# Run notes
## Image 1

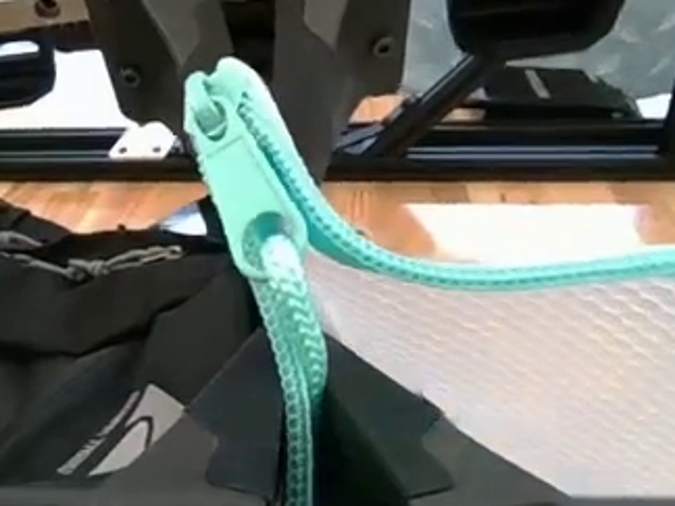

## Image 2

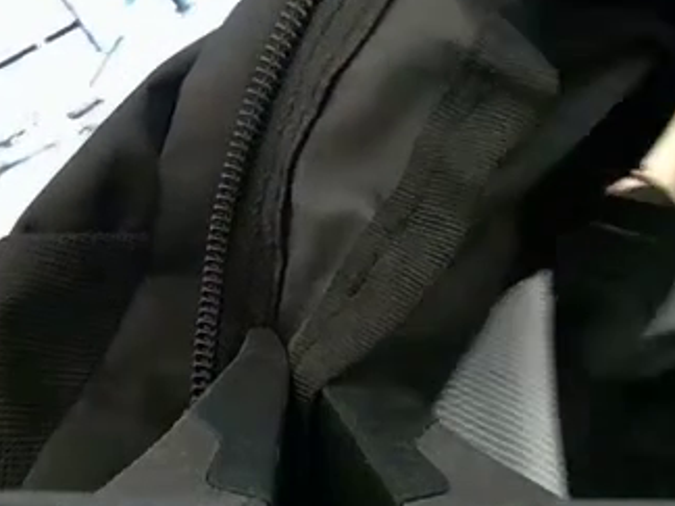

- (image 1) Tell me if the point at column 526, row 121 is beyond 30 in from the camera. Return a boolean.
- false
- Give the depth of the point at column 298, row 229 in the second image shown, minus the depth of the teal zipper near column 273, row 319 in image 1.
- 1.0 in
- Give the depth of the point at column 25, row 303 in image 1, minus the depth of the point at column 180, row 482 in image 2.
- 12.5 in
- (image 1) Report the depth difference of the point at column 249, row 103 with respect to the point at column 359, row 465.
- 1.1 in
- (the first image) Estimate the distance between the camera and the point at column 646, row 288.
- 4.7 in
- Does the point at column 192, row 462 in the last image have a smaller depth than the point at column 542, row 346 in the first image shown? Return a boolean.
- true
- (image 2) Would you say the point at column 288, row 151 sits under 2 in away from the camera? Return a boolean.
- false
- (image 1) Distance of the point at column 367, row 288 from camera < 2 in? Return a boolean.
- false
